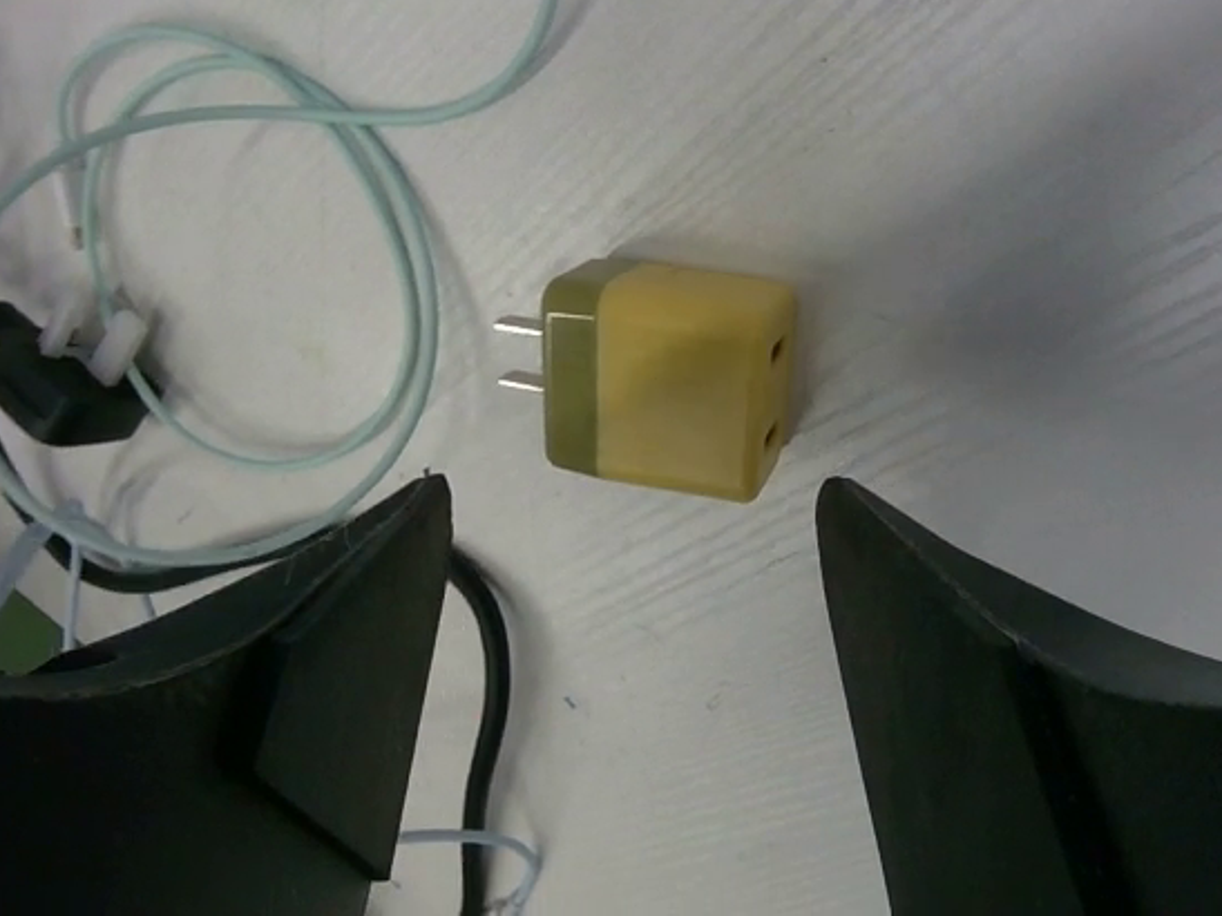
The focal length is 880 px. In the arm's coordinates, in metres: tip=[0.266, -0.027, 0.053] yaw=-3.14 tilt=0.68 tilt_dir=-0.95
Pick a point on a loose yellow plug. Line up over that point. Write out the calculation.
Loose yellow plug: pixel (680, 380)
Going straight down, the gripper lands at: (677, 457)
Error right in the picture ≈ 0.001 m
Error up in the picture ≈ 0.015 m
Picture right, in the arm's axes = (cos(yaw), sin(yaw)) = (cos(-3.14), sin(-3.14)) = (-1.000, -0.002)
Picture up, in the arm's axes = (-sin(yaw), cos(yaw)) = (0.002, -1.000)
Move = error right * picture right + error up * picture up = 0.001 * (-1.000, -0.002) + 0.015 * (0.002, -1.000) = (-0.001, -0.015) m
New position = tip + move = (0.266, -0.027) + (-0.001, -0.015) = (0.265, -0.042) m
Length of the move = sqrt((-0.001)^2 + (-0.015)^2) = 0.015 m
Lined up before moving (within 0.02 m)? 0.015 < 0.02, so yes
